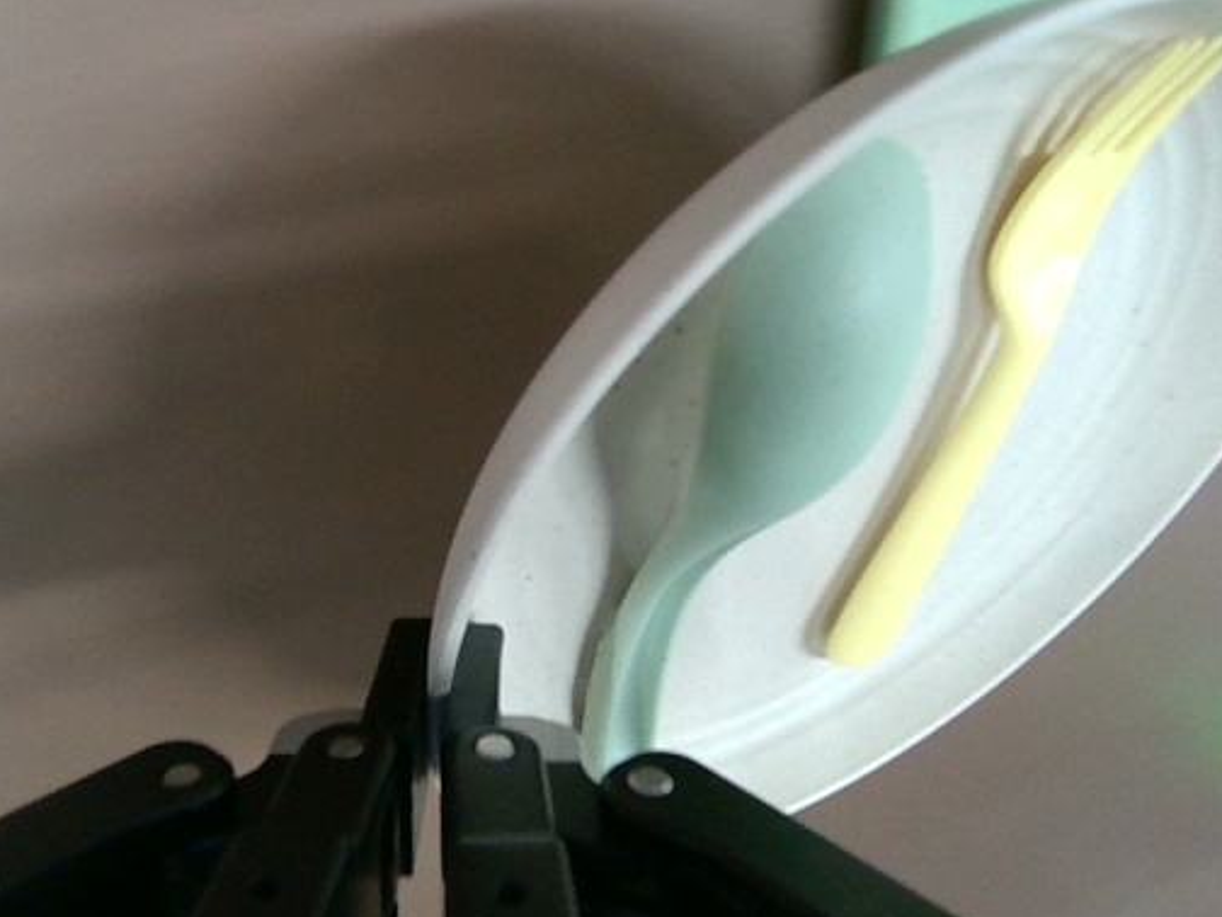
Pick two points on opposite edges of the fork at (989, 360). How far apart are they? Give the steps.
Real span ≈ 13.3 cm
Endpoints: (827, 639), (1175, 42)
Apparent span = sqrt((1175 - 827)^2 + (639 - 42)^2) = 691 px
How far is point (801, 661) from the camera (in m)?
0.213
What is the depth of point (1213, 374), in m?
0.196
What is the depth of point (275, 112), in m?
0.183
